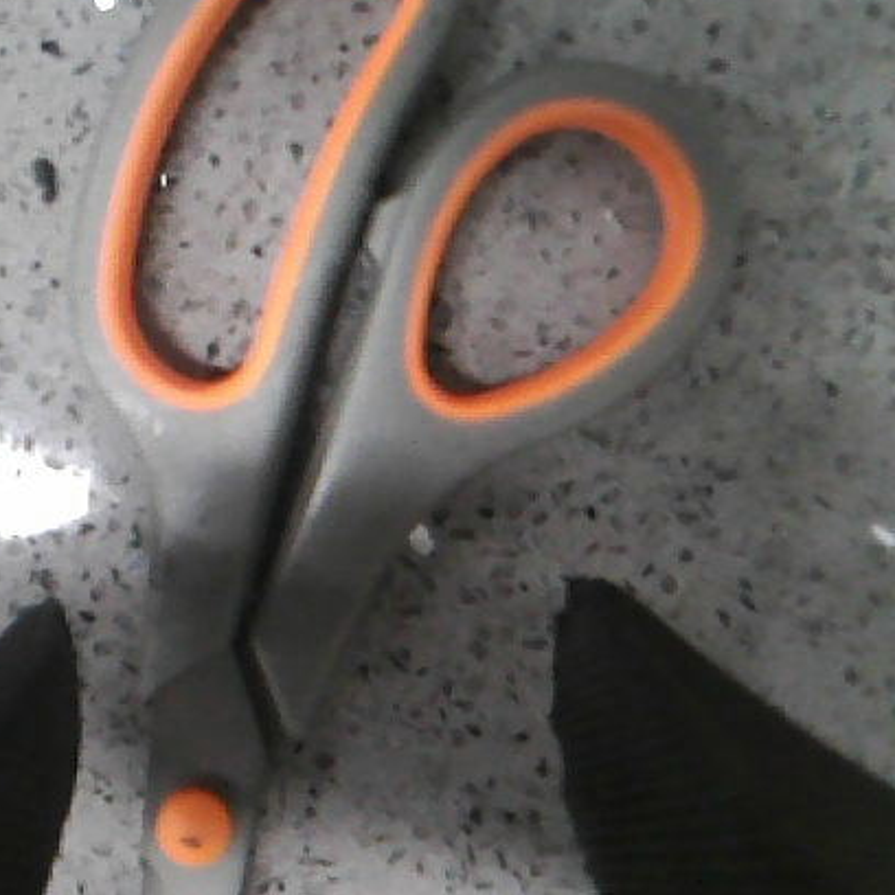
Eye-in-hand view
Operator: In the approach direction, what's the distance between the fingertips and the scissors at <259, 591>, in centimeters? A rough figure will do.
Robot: The approach-axis offset between the TCP and the scissors at <259, 591> is 2cm.
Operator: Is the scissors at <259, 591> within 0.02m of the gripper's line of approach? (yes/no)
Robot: yes
